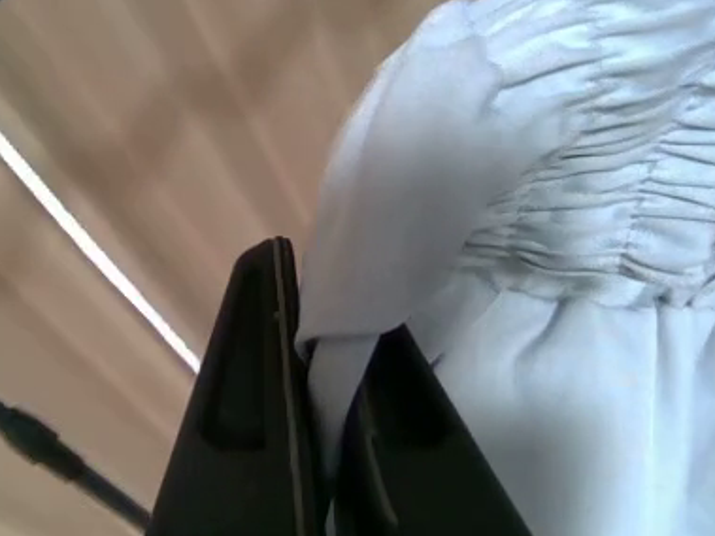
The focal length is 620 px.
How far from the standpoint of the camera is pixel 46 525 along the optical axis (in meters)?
0.96

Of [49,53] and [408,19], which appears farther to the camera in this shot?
[408,19]

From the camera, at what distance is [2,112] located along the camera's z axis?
59.0 cm

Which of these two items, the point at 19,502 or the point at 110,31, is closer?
the point at 110,31

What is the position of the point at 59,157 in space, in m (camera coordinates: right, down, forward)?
(-0.338, -0.127, 0.653)

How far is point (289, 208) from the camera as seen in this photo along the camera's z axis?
0.87m

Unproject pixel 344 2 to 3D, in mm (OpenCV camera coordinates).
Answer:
(-20, -322, 760)

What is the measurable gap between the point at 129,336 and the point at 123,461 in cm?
25.4

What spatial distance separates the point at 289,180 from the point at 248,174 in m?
0.07

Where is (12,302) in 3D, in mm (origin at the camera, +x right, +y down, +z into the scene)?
(-445, 44, 729)

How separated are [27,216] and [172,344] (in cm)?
29.0

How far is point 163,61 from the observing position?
26.41 inches

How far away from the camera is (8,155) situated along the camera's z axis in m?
0.61

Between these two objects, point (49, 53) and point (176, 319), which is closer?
point (49, 53)

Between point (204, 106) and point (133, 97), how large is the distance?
87 mm

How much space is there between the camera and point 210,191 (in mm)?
789

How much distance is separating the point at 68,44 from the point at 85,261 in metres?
0.26

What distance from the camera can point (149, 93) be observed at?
2.242ft

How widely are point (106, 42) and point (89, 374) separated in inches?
18.65

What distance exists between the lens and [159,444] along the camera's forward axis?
999 millimetres

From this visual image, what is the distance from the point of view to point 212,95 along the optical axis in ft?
2.37
